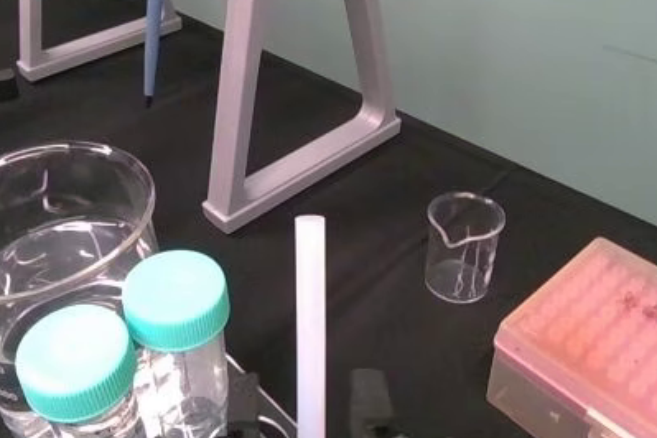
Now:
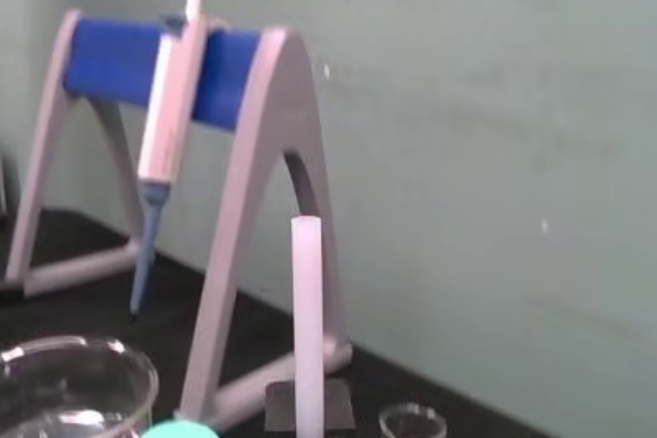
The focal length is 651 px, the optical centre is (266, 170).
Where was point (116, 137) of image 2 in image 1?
out of view
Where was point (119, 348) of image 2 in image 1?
[108, 153]
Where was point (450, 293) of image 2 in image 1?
[516, 45]
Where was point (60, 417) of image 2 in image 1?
[59, 230]
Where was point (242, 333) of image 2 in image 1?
[279, 106]
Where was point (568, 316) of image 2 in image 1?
[655, 68]
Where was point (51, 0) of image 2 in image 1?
out of view
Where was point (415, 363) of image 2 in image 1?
[473, 120]
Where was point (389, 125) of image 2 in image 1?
out of view
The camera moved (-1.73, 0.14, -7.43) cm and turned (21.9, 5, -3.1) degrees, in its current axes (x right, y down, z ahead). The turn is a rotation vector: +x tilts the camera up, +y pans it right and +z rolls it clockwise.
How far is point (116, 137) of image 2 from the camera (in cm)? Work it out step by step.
Same point in image 1: out of view, so can't triangulate
Estimated depth ≈ 66.4 cm
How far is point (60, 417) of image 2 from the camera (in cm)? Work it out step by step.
Same point in image 1: (59, 230)
Lens distortion: small
Without the rotation = (59, 230) rotated by (-21.9, -5, 3.1) degrees = (-46, 496)
Disparity in x = -46 − 60 = -106 px
Pixels from centre = -46 − 266 = -312 px
Depth = (focal length × move right − pixels from centre × move ahead) / disparity = (651 × (-1.73) − (-312) × (-7.43)) / (-106) = (-1126.23 − 2318.16) / (-106) = -3444.39 / (-106) = 32.5 cm
